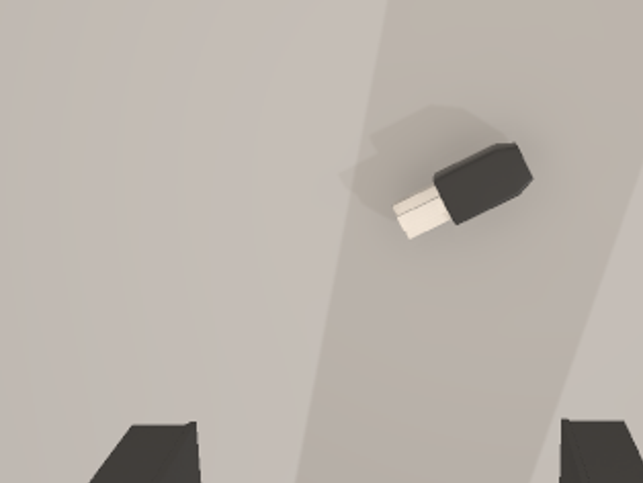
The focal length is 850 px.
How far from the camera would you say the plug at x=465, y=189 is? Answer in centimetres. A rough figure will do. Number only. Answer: 25
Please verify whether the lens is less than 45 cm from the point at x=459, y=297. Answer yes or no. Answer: Yes.
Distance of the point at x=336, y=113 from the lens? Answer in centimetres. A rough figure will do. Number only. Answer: 26
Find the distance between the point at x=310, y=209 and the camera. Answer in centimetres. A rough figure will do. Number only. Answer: 27
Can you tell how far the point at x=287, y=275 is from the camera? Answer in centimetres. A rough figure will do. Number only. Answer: 28
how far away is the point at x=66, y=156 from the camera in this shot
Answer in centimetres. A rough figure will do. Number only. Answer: 28
